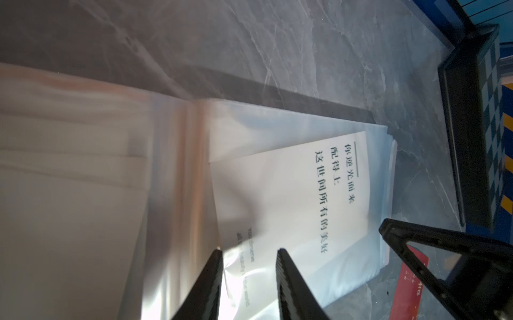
> Determine the vertical component, in the gripper camera image, of the red card at (408, 290)'s offset from the gripper's pointing line. (in centimetres) Return JSON. Use signs: + is down.
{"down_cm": 18.8}
